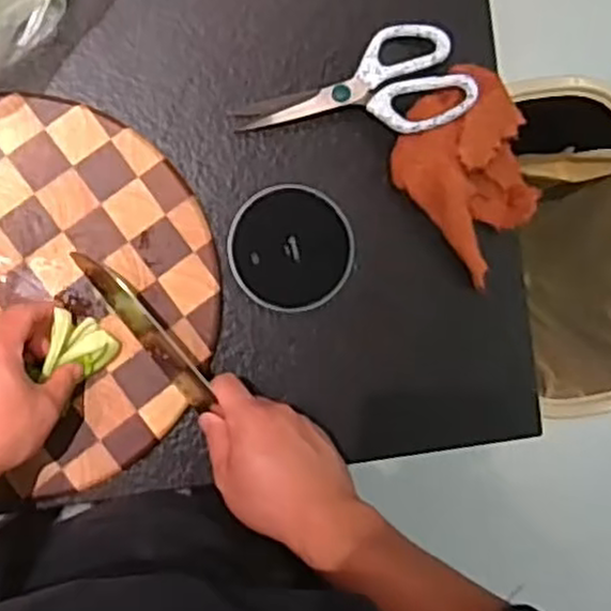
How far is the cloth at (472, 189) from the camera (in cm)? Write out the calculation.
Endpoints: (458, 65), (484, 288)
Real size ≈ 19.1 cm
Size in the image = √((484 − 458)² + (288 − 65)²) = 225 px
Focal length ≈ 780 px
Distance = focal length × real size ÷ size in the image = 780 × 19.1 ÷ 225 = 66.2 cm
